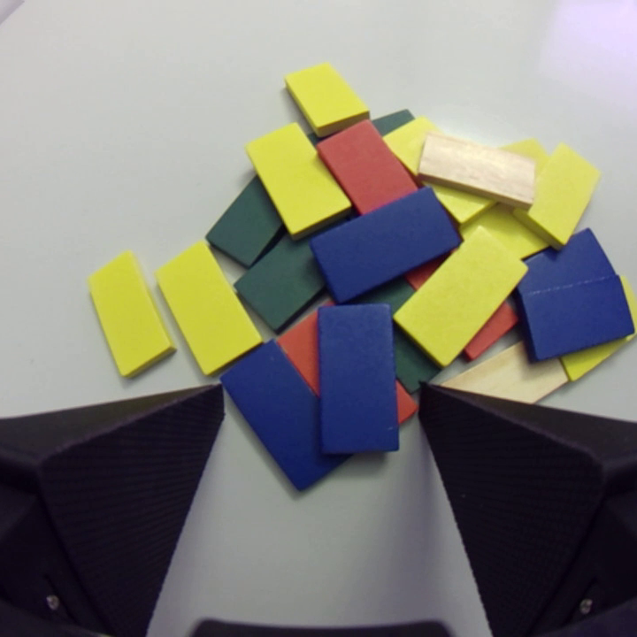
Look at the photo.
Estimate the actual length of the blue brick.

That's around 4.2 centimetres.

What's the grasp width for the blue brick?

Around 2.1 centimetres across.

